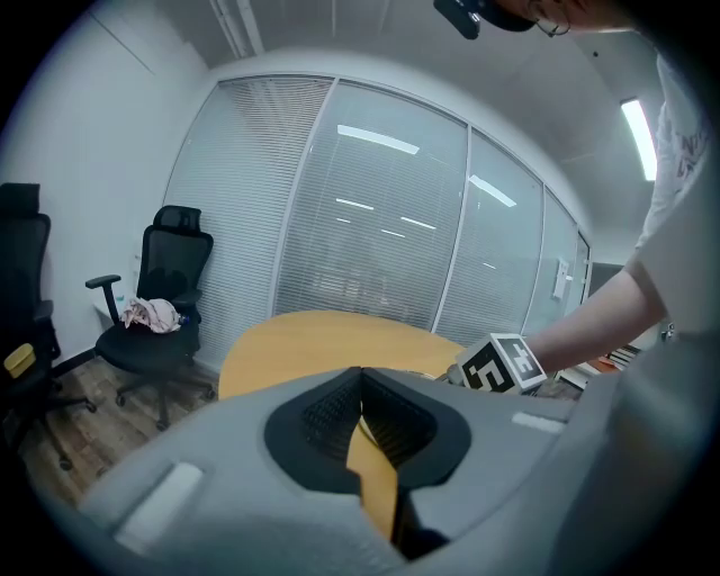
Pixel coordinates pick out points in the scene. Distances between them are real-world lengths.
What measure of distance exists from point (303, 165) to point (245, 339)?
100.5 cm

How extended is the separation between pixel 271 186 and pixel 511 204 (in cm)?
186.0

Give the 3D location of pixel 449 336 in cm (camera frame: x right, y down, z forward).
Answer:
(67.5, 40.2, 117.4)

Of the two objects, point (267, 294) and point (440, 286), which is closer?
point (267, 294)

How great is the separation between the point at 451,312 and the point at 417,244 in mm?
554

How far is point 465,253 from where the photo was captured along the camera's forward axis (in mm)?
1094

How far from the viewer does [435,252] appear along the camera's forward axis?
3.529 feet

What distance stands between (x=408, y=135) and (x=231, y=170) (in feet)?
4.046

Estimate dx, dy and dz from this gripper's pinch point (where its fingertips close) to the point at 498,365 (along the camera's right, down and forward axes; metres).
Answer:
(0.129, 0.027, 0.021)

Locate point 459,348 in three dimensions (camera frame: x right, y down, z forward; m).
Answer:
(0.502, 0.325, 0.761)

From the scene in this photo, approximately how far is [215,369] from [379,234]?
1597 mm

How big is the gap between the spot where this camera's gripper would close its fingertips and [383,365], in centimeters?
42.9

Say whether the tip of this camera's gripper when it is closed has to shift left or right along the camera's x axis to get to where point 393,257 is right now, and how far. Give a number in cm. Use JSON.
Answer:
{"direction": "right", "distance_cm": 19.8}

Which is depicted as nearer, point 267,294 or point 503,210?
point 267,294

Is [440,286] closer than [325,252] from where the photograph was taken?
No

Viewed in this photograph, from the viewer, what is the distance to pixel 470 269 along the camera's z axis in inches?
44.00

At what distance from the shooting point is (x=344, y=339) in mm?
617

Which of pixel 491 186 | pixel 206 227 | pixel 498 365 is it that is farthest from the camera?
pixel 491 186

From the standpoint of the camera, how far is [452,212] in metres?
1.050

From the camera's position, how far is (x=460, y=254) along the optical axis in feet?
3.579

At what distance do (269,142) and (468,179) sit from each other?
55.94 inches

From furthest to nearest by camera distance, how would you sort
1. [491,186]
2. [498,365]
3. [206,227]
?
1. [491,186]
2. [206,227]
3. [498,365]

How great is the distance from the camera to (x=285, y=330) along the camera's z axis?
0.563 meters

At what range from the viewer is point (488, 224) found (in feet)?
3.575

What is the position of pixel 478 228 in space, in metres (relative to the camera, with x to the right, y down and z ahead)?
(0.879, -0.411, 1.083)

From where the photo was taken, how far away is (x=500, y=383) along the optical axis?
0.124 meters

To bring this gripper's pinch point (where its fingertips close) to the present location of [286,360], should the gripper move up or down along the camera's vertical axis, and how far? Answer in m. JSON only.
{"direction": "down", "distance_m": 0.144}
